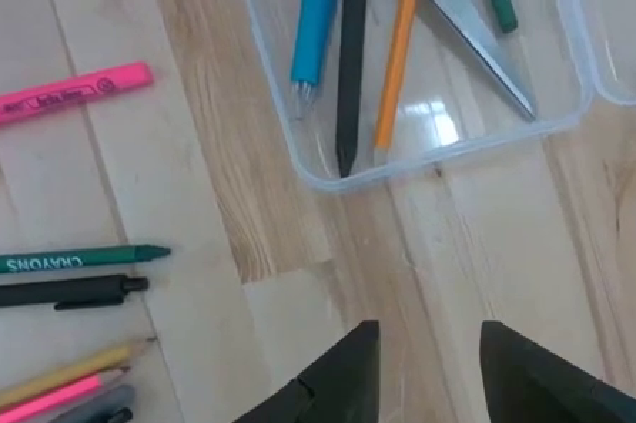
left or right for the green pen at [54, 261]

That's left.

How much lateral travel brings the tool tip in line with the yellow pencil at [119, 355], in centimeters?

Something like 13.3 cm to the left.

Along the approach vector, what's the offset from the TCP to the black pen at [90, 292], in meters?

The black pen at [90, 292]: 0.090 m.

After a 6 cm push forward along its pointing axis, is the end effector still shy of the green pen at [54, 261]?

yes

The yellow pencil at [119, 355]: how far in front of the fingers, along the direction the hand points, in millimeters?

About 85 mm, forward only.

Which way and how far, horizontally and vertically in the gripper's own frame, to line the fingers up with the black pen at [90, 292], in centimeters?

Move the gripper 14.3 cm to the left and 2.9 cm down.

